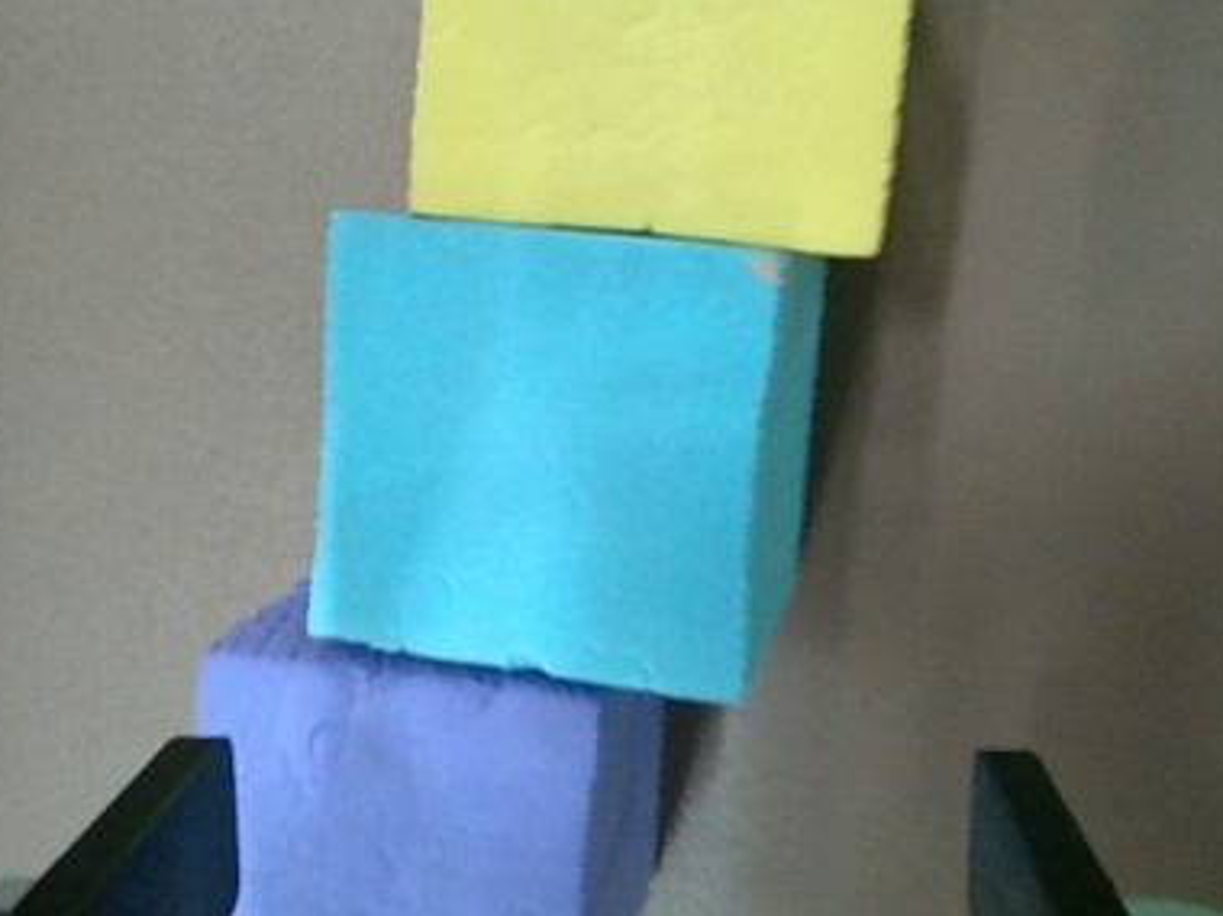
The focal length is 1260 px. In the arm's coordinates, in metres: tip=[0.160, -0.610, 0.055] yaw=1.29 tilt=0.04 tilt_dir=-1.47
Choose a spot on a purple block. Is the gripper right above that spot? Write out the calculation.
Purple block: pixel (450, 824)
Where the gripper would land: (612, 780)
Gap right in the picture ≈ -0.024 m
Gap up in the picture ≈ -0.007 m
Picture right, in the arm's axes = (cos(yaw), sin(yaw)) = (cos(1.29), sin(1.29)) = (0.277, 0.961)
Picture up, in the arm's axes = (-sin(yaw), cos(yaw)) = (-0.961, 0.277)
Move = gap right × picture right + gap up × picture up = -0.024 × (0.277, 0.961) + (-0.007) × (-0.961, 0.277) = (0.000, -0.025) m
Target = tip + move = (0.160, -0.610) + (0.000, -0.025) = (0.160, -0.635) m
Length of the move = √(0.000² + (-0.025)²) = 0.025 m
Lined up (within 0.02 m)? 0.025 ≥ 0.02, so no
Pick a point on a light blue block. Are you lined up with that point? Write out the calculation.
Light blue block: pixel (563, 408)
Where the gripper would land: (612, 780)
Gap right in the picture ≈ -0.006 m
Gap up in the picture ≈ 0.052 m
Picture right, in the arm's axes = (cos(yaw), sin(yaw)) = (cos(1.29), sin(1.29)) = (0.277, 0.961)
Picture up, in the arm's axes = (-sin(yaw), cos(yaw)) = (-0.961, 0.277)
Move = gap right × picture right + gap up × picture up = -0.006 × (0.277, 0.961) + 0.052 × (-0.961, 0.277) = (-0.052, 0.009) m
Target = tip + move = (0.160, -0.610) + (-0.052, 0.009) = (0.108, -0.601) m
Length of the move = √((-0.052)² + 0.009²) = 0.053 m
Lined up (within 0.02 m)? 0.053 ≥ 0.02, so no
